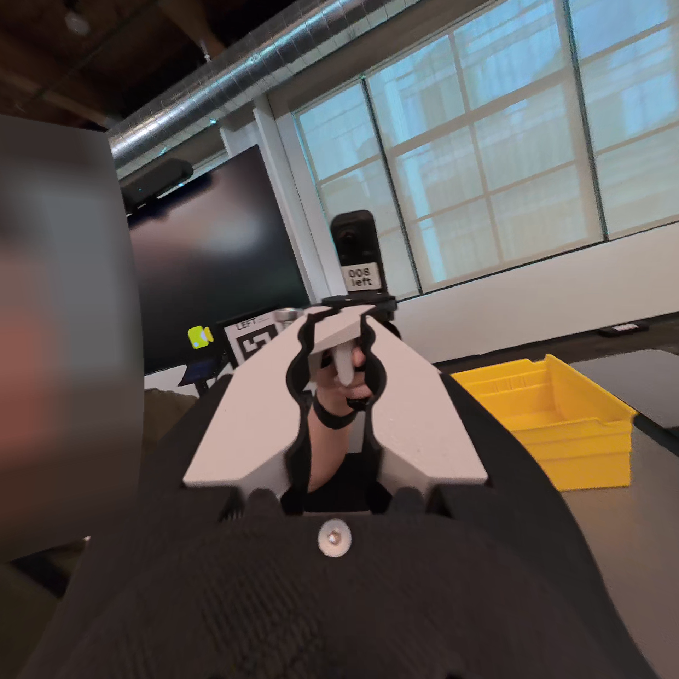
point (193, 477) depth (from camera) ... 6.4 centimetres
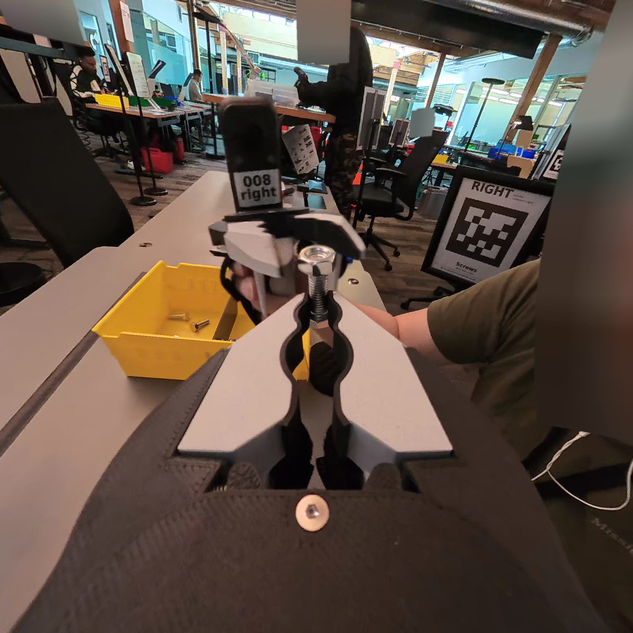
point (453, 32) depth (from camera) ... 484.8 centimetres
